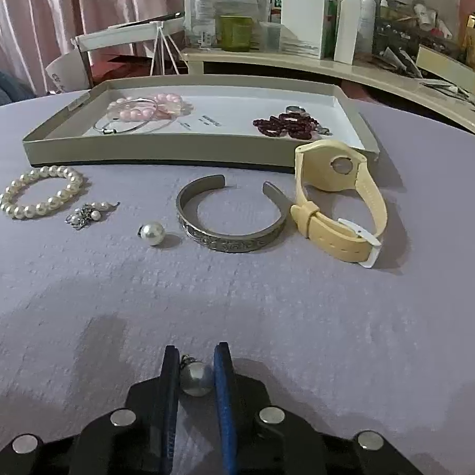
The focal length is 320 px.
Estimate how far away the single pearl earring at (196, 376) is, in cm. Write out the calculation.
Real size ≈ 1.4 cm
Edge pixels: (194, 397), (198, 360)
Apparent size = sqrt((198 - 194)^2 + (397 - 360)^2) = 37 px
Depth = focal length * real size / apparent size = 320 * 1.4 / 37 = 12.1 cm
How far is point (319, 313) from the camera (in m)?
0.142
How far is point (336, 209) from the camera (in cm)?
19.2
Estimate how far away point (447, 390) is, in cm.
10.7
